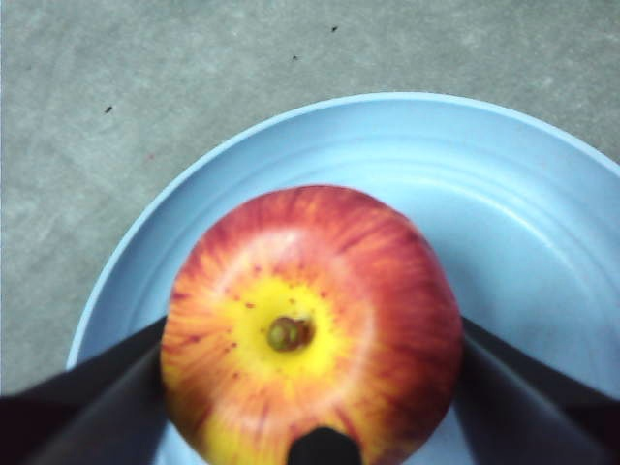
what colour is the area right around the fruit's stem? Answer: it's bright yellow around the stem.
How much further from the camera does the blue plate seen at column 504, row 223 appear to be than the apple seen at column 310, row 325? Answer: 7.3 cm.
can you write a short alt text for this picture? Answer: a close-up from above of an apple over a plate, with dark blurry gripper parts at the bottom.
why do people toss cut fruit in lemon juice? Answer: to slow down browning
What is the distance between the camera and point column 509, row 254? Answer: 15.3 cm.
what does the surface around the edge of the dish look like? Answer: plain grey, with a few dark specks
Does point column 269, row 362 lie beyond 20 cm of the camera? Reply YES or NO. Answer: NO.
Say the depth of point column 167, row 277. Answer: 16.6 cm.
